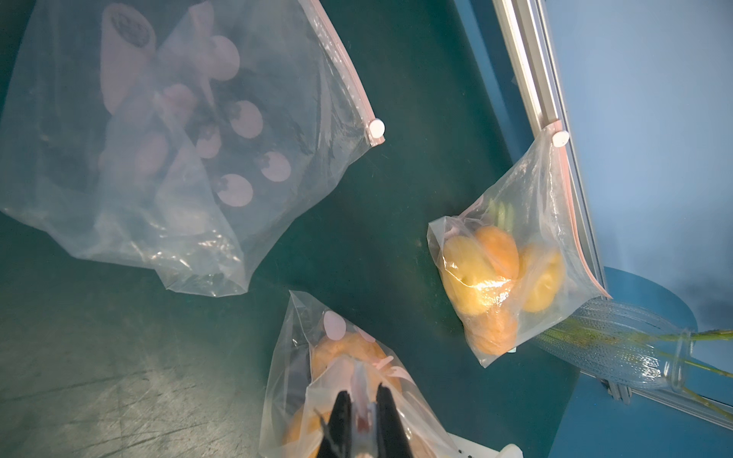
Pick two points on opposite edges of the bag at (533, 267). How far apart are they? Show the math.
Real size ≈ 18.3 cm
Opposite edges: (488, 189), (563, 318)
Size in pixels = √((563 − 488)² + (318 − 189)²) = 149 px
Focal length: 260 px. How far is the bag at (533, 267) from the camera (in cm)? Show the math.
Distance = focal length × real size / size in pixels = 260 × 18.3 / 149 = 31.9 cm
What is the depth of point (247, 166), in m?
0.193
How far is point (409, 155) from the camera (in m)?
0.280
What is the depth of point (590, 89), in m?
0.293
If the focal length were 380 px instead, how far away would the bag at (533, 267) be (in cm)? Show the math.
Distance = focal length × real size / size in pixels = 380 × 18.3 / 149 = 46.7 cm
